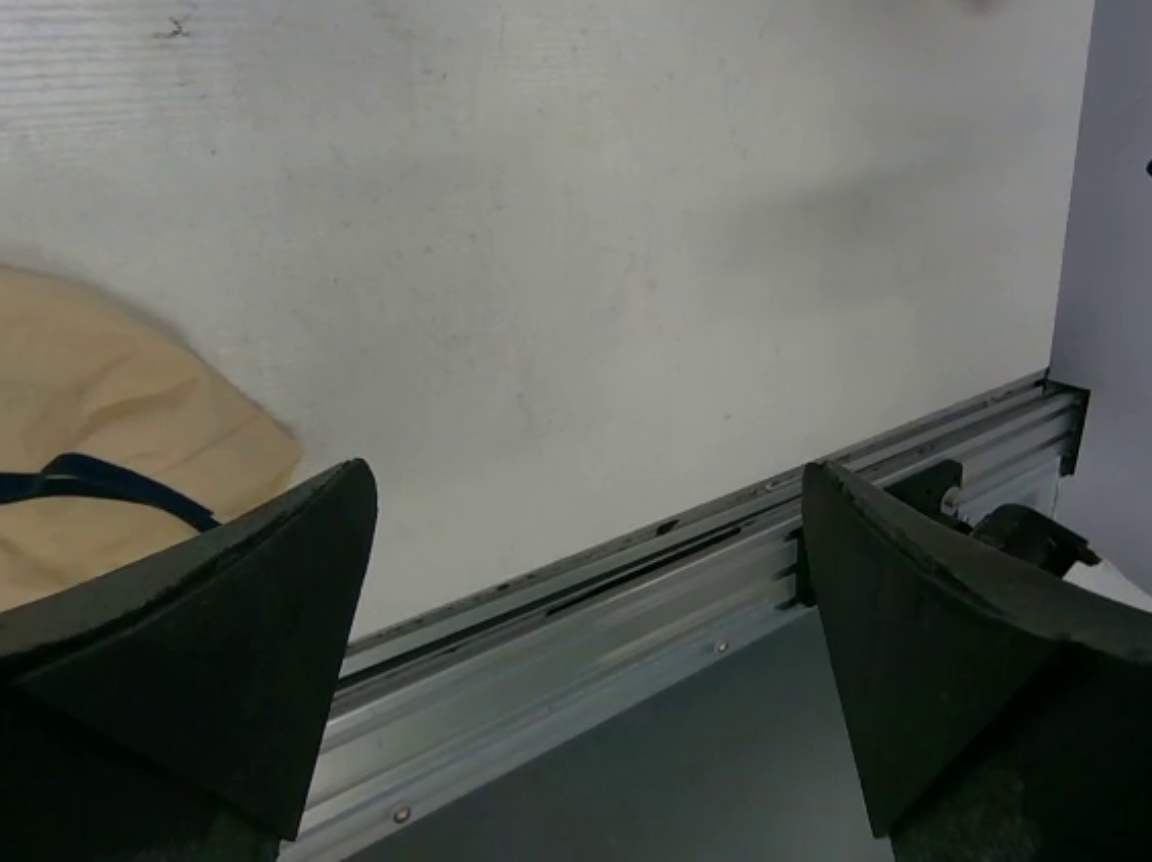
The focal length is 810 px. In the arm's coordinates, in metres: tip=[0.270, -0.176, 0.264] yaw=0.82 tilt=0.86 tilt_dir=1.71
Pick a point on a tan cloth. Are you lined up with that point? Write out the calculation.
Tan cloth: at (72, 373)
Spot straight below the gripper: (271, 302)
Error right in the image ≈ -0.076 m
Error up in the image ≈ -0.016 m
Image right, in the arm's axes = (cos(yaw), sin(yaw)) = (cos(0.82), sin(0.82)) = (0.682, 0.731)
Image up, in the arm's axes = (-sin(yaw), cos(yaw)) = (-0.731, 0.682)
Move = error right × image right + error up × image up = -0.076 × (0.682, 0.731) + (-0.016) × (-0.731, 0.682) = (-0.040, -0.066) m
Goal = tip + move = (0.270, -0.176) + (-0.040, -0.066) = (0.230, -0.242) m
Length of the move = √((-0.040)² + (-0.066)²) = 0.077 m
Lined up (within 0.02 m)? 0.077 ≥ 0.02, so no
